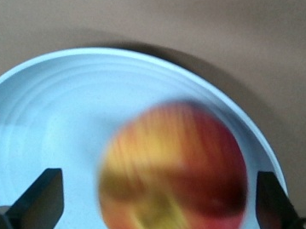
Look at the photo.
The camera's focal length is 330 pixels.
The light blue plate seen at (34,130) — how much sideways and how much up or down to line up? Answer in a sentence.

In the plane perpendicular to the gripper's axis, the tool must move to align with the light blue plate seen at (34,130) by 82 millimeters left and 17 millimeters up.

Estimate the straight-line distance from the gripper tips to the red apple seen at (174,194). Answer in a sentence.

The red apple seen at (174,194) sits 22 millimeters from the gripper's fingertips.

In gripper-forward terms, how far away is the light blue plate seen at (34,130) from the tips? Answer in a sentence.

The gripper's remaining advance to be level with the light blue plate seen at (34,130) is 46 millimeters.

